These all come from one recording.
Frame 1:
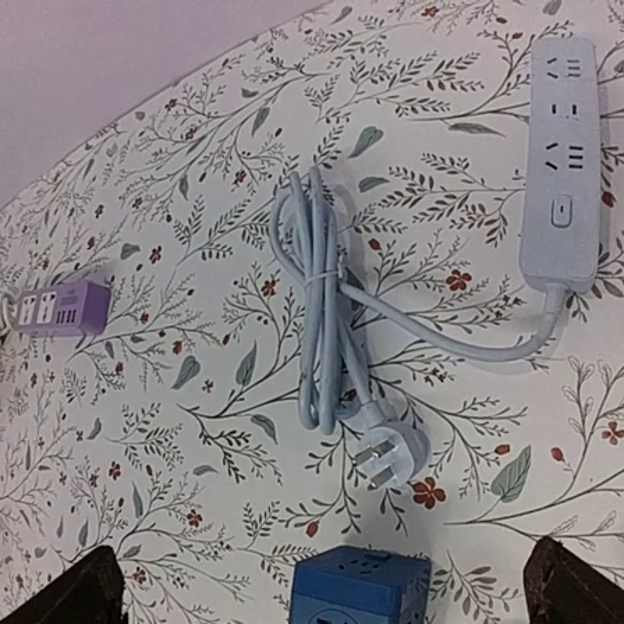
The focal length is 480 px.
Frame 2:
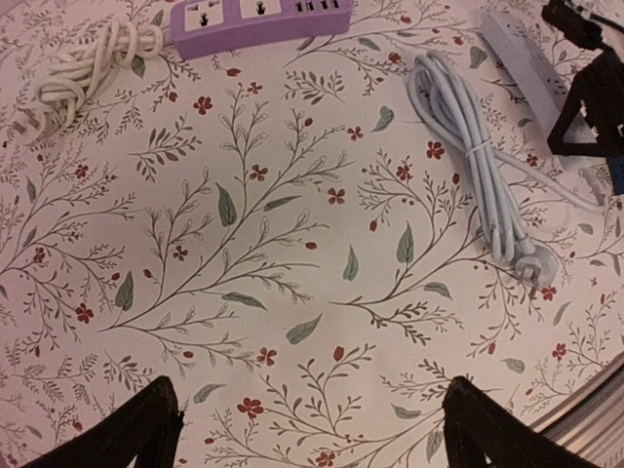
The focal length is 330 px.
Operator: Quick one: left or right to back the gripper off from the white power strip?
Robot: left
